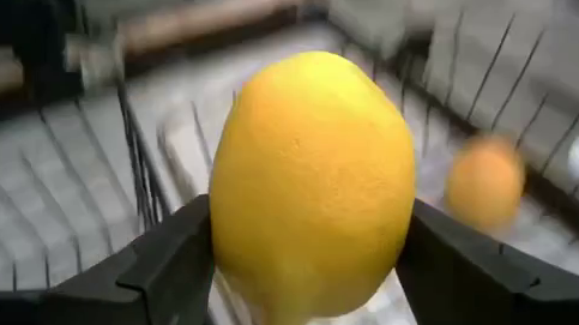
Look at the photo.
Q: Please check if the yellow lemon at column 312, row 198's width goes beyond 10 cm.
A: No
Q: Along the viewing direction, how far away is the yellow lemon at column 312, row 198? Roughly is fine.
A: Approx. 8 cm
